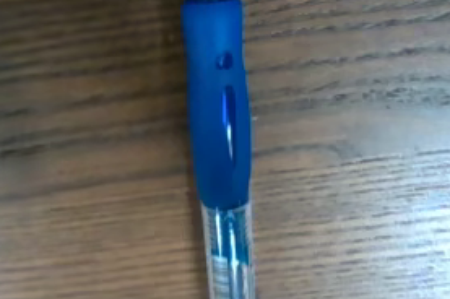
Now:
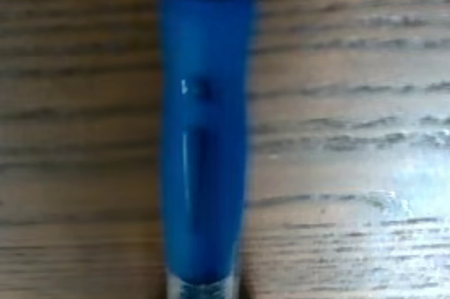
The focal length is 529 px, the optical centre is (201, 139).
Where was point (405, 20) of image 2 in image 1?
[331, 12]
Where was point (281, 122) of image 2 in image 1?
[257, 92]
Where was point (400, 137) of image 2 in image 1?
[343, 96]
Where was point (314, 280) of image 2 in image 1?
[298, 216]
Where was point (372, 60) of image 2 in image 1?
[314, 42]
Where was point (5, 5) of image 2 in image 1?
[63, 26]
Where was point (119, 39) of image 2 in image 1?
[140, 43]
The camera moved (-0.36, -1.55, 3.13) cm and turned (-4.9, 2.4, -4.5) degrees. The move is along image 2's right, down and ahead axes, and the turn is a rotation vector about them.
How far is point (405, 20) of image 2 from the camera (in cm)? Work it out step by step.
Match in image 1: (331, 12)
Lens distortion: small
Without the rotation = (331, 12) rotated by (4.9, -2.4, 4.5) degrees = (322, -25)
Disparity in x = 322 − 405 = -83 px
Pixels from centre = 322 − 201 = 121 px
Depth = (focal length × move right − pixels from centre × move ahead) / disparity = (529 × (-0.36) − 121 × 3.13) / (-83) = (-190.44 − 378.73) / (-83) = -569.17 / (-83) = 6.9 cm
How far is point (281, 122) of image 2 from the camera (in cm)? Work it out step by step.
Match in image 1: (257, 92)
Lens distortion: small
Without the rotation = (257, 92) rotated by (4.9, -2.4, 4.5) degrees = (241, 50)
Disparity in y = 50 − 122 = -72 px
Pixels from centre = 50 − 139 = -89 px
Depth = (focal length × move down − pixels from centre × move ahead) / disparity = (529 × (-1.55) − (-89) × 3.13) / (-72) = (-819.95 − (-278.57)) / (-72) = -541.38 / (-72) = 7.5 cm
